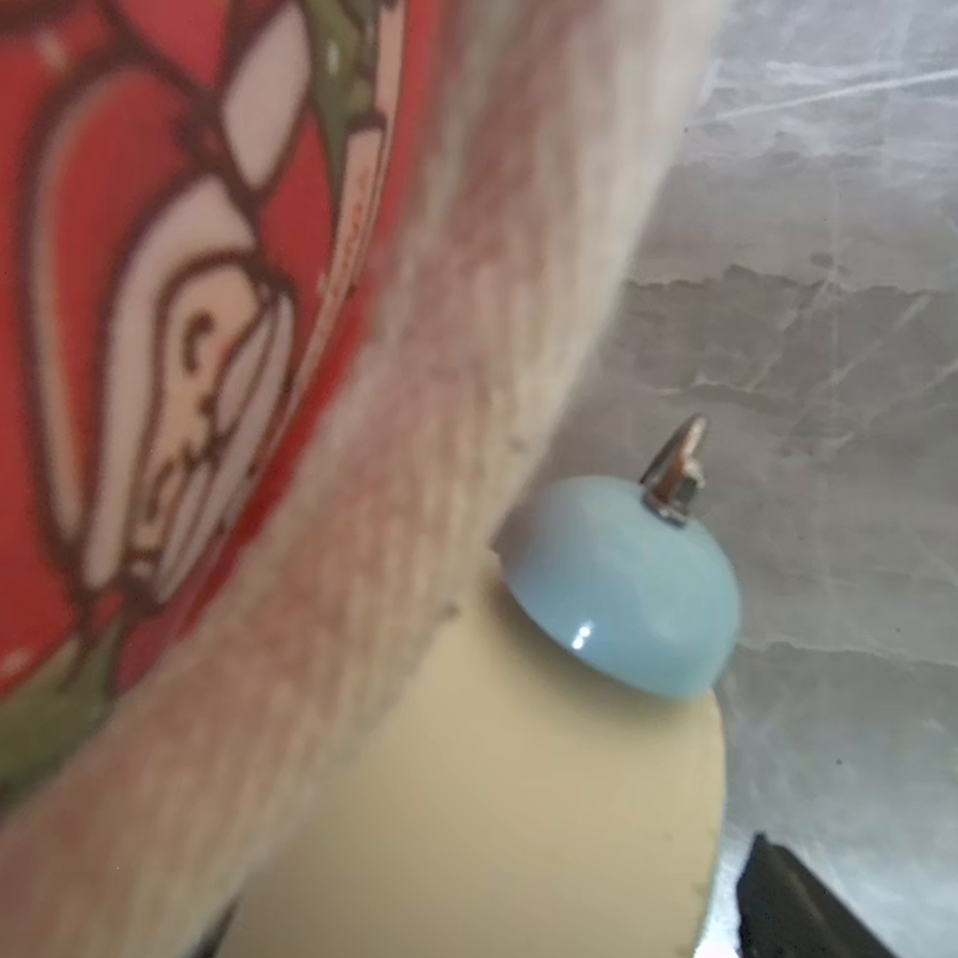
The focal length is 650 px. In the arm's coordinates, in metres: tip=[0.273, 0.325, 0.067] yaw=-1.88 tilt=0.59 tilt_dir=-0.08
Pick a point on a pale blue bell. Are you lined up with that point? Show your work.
Pale blue bell: pixel (624, 598)
Going straight down, the gripper lands at: (458, 893)
Offset right in the picture ≈ 0.024 m
Offset up in the picture ≈ 0.040 m
Picture right, in the arm's axes = (cos(yaw), sin(yaw)) = (cos(-1.88), sin(-1.88)) = (-0.304, -0.953)
Picture up, in the arm's axes = (-sin(yaw), cos(yaw)) = (0.953, -0.304)
Move = offset right × picture right + offset up × picture up = 0.024 × (-0.304, -0.953) + 0.040 × (0.953, -0.304) = (0.031, -0.035) m
Target = tip + move = (0.273, 0.325) + (0.031, -0.035) = (0.304, 0.290) m
Distance to move = √(0.031² + (-0.035)²) = 0.047 m
Lined up (within 0.02 m)? 0.047 ≥ 0.02, so no
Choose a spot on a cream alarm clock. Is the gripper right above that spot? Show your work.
Cream alarm clock: pixel (485, 848)
Going straight down, the gripper lands at: (458, 893)
Offset right in the picture ≈ 0.007 m
Offset up in the picture ≈ 0.015 m
Picture right, in the arm's axes = (cos(yaw), sin(yaw)) = (cos(-1.88), sin(-1.88)) = (-0.304, -0.953)
Picture up, in the arm's axes = (-sin(yaw), cos(yaw)) = (0.953, -0.304)
Move = offset right × picture right + offset up × picture up = 0.007 × (-0.304, -0.953) + 0.015 × (0.953, -0.304) = (0.012, -0.011) m
Target = tip + move = (0.273, 0.325) + (0.012, -0.011) = (0.285, 0.314) m
Distance to move = √(0.012² + (-0.011)²) = 0.016 m
Lined up (within 0.02 m)? 0.016 < 0.02, so yes
